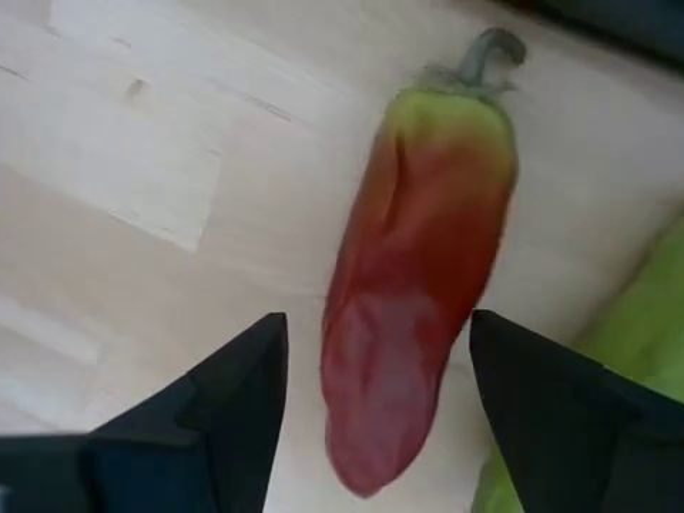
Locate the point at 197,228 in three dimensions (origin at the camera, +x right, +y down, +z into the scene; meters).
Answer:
(-0.045, -0.009, 0.143)

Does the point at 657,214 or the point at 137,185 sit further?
the point at 137,185

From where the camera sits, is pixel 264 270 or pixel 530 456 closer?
pixel 530 456

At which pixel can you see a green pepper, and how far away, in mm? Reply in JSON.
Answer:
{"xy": [679, 328], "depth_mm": 104}

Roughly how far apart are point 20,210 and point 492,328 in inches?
6.07

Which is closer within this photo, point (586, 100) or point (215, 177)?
point (586, 100)

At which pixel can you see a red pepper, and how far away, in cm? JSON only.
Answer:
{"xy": [415, 257], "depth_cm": 10.7}

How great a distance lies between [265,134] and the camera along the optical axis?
13.1cm

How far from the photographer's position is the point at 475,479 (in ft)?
0.492

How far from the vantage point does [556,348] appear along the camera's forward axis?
8.4cm

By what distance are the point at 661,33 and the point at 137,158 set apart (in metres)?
0.141

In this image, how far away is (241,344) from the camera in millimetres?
85

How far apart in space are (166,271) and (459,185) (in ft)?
0.321

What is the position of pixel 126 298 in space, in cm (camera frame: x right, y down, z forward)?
(-7.4, 1.4, 15.4)

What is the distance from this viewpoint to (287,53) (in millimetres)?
124

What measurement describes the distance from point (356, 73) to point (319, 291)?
63mm

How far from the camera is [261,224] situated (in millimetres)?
139

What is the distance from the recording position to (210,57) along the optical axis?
12.8 centimetres

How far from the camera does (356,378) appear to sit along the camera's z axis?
117 millimetres
